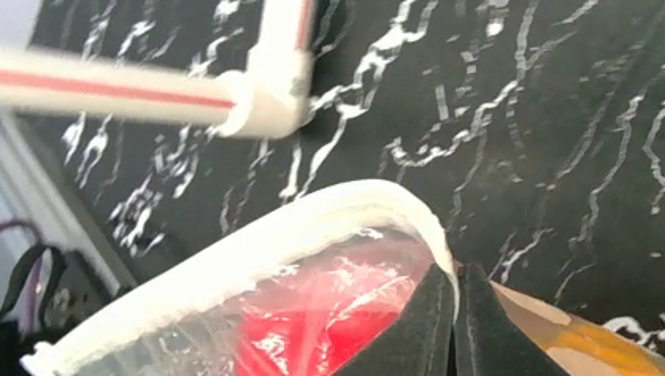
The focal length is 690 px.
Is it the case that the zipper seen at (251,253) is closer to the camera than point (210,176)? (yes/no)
Yes

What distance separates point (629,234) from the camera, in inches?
Close to 10.4 in.

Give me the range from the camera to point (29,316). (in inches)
Estimated at 24.2 in.

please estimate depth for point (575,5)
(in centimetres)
It's 28.3 cm away.

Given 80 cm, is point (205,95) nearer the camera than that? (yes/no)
Yes

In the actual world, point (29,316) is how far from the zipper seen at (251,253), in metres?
I'd say 0.484 m.

